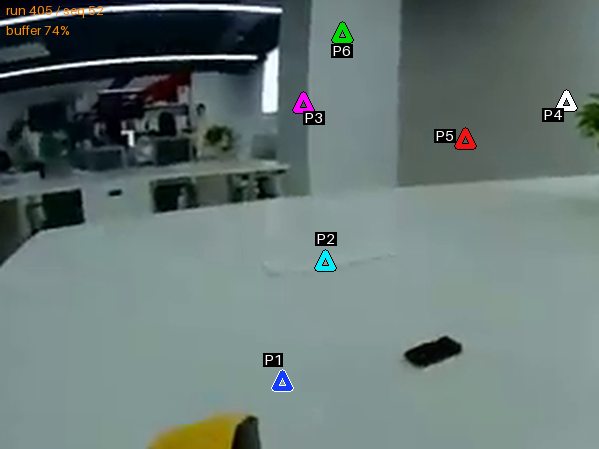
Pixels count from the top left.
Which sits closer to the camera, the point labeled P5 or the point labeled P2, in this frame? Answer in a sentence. Between the point labeled P5 and the point labeled P2, the one more in the foreground is the point labeled P2.
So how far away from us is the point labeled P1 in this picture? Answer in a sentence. The z-distance from the camera to the point labeled P1 is 1.0 feet.
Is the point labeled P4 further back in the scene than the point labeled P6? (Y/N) N.
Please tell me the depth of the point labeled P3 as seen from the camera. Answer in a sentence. The point labeled P3 appears at a camera distance of 9.8 feet.
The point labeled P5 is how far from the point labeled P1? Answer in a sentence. The point labeled P5 lies at a distance from the point labeled P1 of about 10.5 feet.
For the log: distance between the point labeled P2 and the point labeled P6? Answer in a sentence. Measured point to point, the point labeled P2 and the point labeled P6 are 9.0 feet apart.
